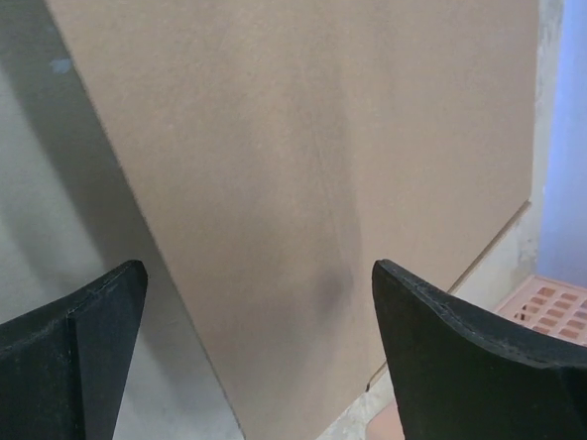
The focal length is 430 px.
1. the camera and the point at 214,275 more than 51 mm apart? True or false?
true
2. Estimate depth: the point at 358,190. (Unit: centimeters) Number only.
16.0
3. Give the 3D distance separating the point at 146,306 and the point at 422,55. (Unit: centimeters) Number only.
15.2
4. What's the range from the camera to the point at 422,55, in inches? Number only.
6.9
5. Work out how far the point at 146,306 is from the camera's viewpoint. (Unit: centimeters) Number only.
17.8
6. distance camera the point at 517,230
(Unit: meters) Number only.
0.474
